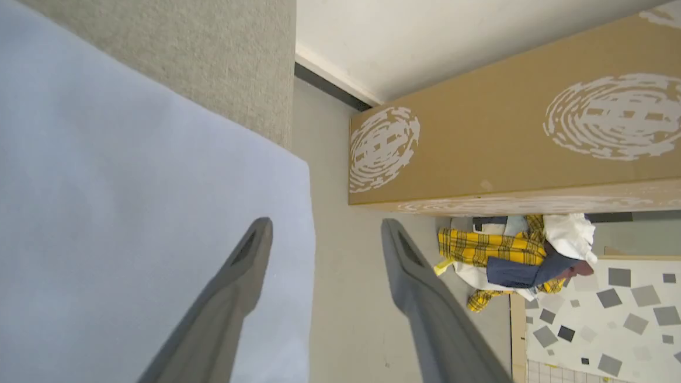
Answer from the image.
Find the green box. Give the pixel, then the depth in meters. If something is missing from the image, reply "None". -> None
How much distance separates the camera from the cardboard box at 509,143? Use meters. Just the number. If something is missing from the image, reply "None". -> 0.465
